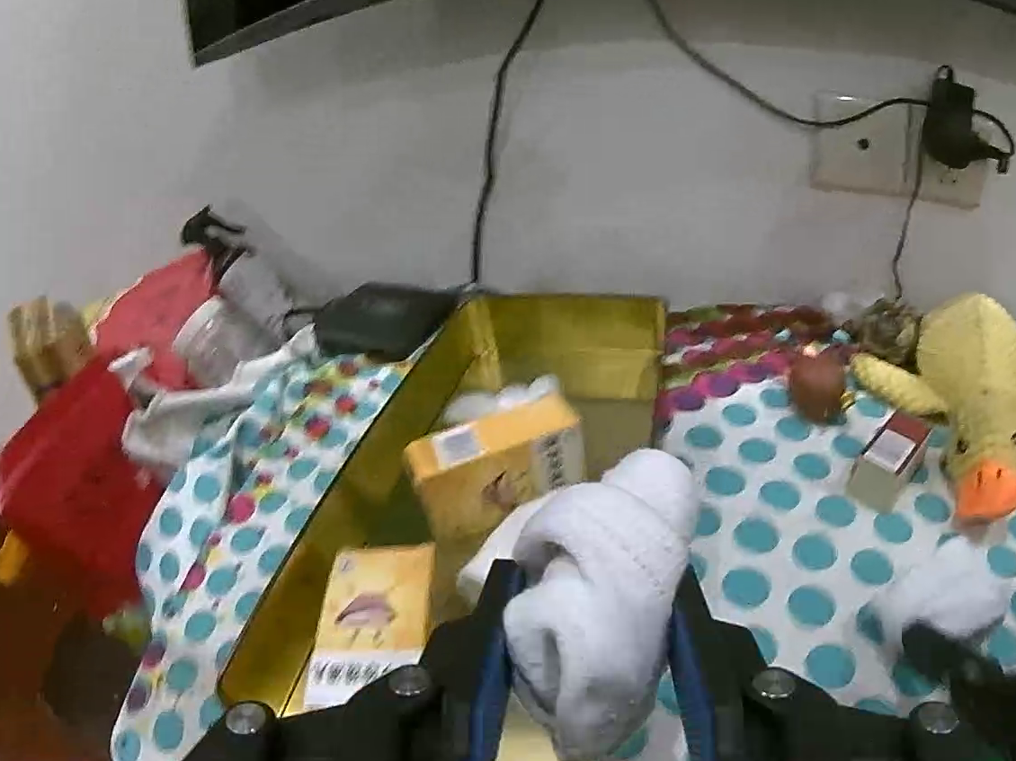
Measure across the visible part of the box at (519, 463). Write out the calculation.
Real span ≈ 8.7 cm
Endpoints: (419, 497), (582, 442)
Span in the image = √((582 - 419)² + (497 - 442)²) = 172 px
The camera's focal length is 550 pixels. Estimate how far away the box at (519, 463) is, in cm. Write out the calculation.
Depth = focal length × real span / span in the image = 550 × 8.7 / 172 = 27.8 cm
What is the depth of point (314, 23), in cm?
31.2
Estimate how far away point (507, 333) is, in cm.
42.4
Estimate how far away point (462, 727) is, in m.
0.068
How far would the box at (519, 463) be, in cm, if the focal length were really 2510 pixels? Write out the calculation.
Depth = focal length × real span / span in the image = 2510 × 8.7 / 172 = 127.0 cm
